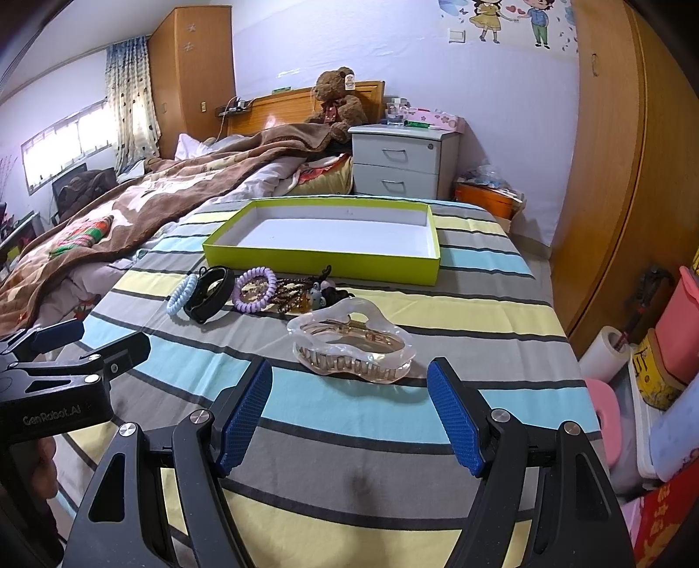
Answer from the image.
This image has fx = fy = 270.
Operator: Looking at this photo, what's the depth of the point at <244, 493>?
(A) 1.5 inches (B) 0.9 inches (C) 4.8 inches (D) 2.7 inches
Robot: C
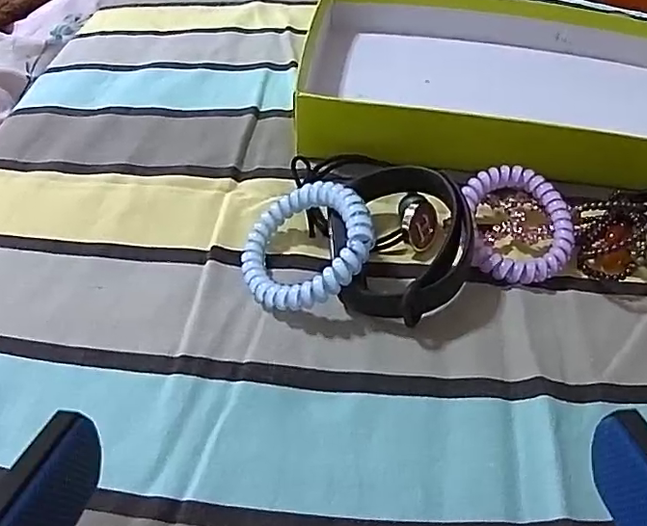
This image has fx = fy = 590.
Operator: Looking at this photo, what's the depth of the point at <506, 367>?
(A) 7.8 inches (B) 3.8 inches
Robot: A
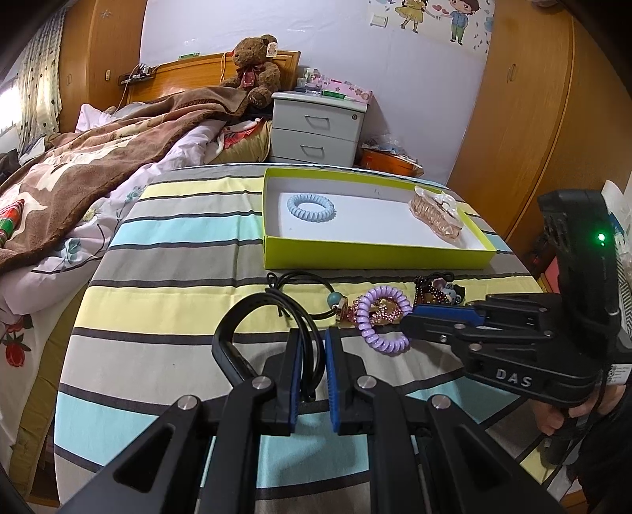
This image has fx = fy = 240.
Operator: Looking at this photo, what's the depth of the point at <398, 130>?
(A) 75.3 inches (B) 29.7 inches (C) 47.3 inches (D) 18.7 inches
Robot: C
